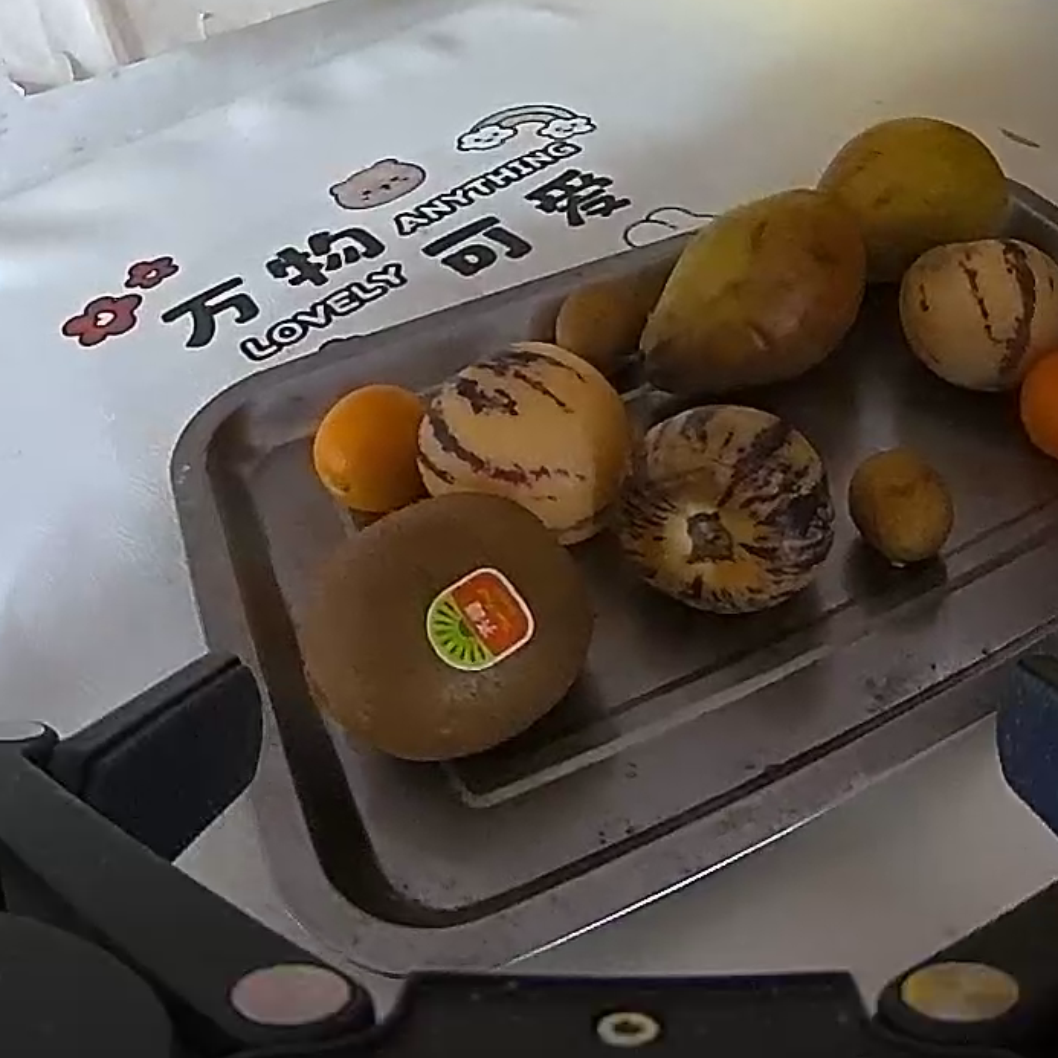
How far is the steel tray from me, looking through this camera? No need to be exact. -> Around 252mm
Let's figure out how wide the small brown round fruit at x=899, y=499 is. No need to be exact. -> Around 29mm
